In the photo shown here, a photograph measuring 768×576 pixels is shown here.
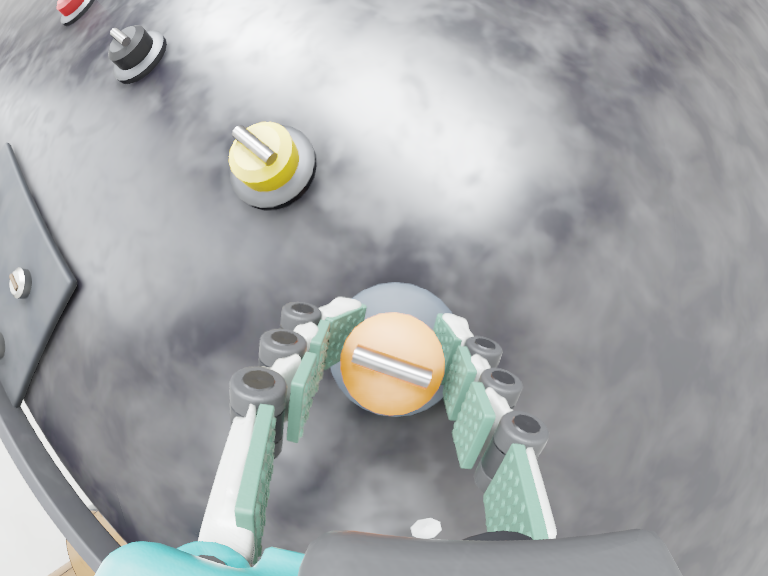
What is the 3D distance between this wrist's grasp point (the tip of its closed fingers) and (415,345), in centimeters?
2.7

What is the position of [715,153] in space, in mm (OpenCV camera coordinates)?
(252, -102, 191)

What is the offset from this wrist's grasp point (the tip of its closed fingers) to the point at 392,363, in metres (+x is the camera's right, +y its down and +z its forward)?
(0.000, 0.001, -0.030)

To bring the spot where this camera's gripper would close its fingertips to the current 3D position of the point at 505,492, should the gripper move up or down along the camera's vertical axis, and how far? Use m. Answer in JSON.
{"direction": "down", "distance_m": 0.026}

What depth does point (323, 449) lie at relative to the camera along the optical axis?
0.619 ft

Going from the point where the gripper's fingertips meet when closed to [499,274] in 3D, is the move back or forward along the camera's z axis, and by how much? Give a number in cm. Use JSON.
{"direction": "forward", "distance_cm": 4.4}

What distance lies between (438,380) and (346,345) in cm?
3.4

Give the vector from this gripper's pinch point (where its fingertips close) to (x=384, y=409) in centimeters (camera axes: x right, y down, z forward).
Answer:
(-0.3, 1.8, -2.5)

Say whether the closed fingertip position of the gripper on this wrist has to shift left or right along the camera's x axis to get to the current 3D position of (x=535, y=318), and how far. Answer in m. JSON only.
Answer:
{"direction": "right", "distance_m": 0.079}

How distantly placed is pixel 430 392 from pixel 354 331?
3.3cm

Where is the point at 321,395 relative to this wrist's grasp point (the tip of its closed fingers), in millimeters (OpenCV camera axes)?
(-36, 34, 43)

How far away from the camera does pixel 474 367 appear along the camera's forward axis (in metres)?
0.12

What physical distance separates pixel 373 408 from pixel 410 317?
0.111 feet

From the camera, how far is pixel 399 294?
0.600ft

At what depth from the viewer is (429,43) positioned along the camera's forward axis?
20.7 cm

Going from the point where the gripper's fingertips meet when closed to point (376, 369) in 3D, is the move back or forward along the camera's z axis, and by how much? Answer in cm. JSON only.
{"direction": "back", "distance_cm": 2.9}

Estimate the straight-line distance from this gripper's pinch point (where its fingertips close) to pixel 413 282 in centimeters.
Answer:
5.5

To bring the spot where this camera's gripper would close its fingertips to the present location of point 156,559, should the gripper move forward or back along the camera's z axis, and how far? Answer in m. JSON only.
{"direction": "back", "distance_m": 0.119}

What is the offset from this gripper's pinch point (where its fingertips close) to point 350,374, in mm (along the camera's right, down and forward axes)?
(-14, 6, -24)

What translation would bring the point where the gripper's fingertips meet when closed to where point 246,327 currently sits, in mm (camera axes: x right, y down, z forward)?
(-79, -1, 48)
